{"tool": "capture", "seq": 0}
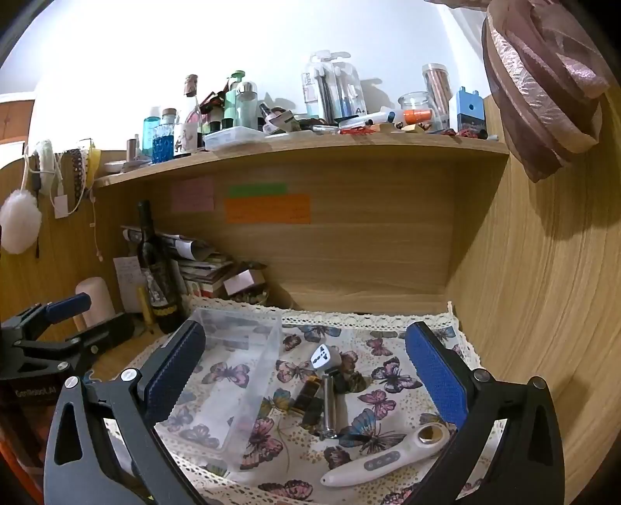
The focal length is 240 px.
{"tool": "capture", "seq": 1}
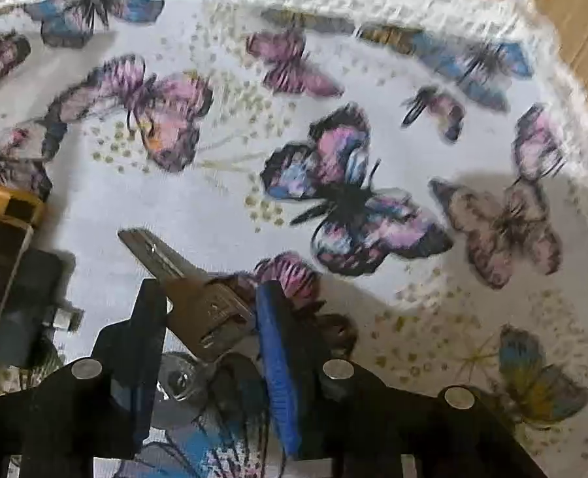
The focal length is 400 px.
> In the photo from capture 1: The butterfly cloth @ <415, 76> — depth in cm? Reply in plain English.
Its depth is about 20.1 cm.
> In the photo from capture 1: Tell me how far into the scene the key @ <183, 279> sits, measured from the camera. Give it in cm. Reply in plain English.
13.5 cm from the camera.
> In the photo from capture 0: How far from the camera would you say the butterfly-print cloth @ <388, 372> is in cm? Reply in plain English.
Around 33.8 cm.
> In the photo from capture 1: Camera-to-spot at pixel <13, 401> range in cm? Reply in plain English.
Close to 6.4 cm.
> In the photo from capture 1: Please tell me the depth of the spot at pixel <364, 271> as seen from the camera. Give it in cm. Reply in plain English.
15.0 cm, roughly.
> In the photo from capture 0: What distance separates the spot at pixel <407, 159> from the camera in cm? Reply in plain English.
Looks like 39.8 cm.
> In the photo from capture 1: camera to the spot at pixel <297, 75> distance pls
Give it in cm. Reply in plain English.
The camera is 18.7 cm from the spot at pixel <297, 75>.
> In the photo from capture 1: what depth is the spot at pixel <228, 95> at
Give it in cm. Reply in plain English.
Approximately 17.5 cm.
